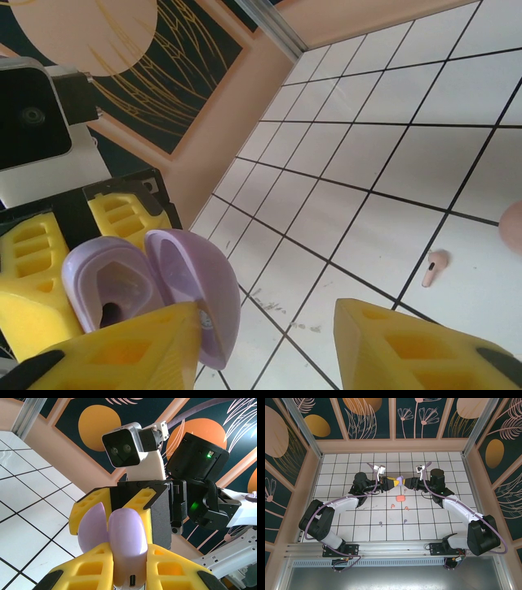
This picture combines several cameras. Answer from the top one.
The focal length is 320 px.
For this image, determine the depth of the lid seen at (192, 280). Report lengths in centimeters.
Approx. 9.2 centimeters
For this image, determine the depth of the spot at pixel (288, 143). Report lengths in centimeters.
Approx. 59.9 centimeters
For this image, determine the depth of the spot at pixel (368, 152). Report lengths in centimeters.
Approx. 43.3 centimeters
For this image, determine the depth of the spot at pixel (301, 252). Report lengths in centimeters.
Approx. 42.8 centimeters
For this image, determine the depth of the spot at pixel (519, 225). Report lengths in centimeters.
Approx. 24.5 centimeters
